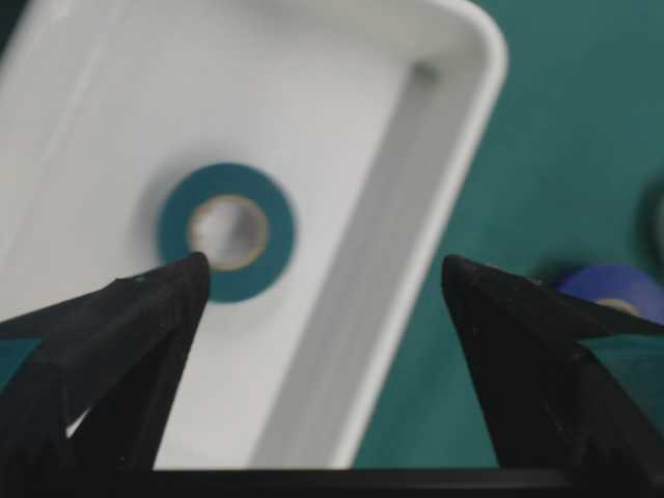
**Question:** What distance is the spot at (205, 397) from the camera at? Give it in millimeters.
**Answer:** 341 mm.

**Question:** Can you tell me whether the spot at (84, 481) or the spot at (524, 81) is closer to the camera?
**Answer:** The spot at (84, 481).

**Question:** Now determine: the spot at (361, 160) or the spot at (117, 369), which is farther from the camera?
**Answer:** The spot at (361, 160).

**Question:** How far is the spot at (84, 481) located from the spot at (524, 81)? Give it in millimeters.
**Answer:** 341 mm.

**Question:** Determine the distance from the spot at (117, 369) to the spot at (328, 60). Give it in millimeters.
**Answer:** 282 mm.

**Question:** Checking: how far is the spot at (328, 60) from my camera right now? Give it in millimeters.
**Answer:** 359 mm.

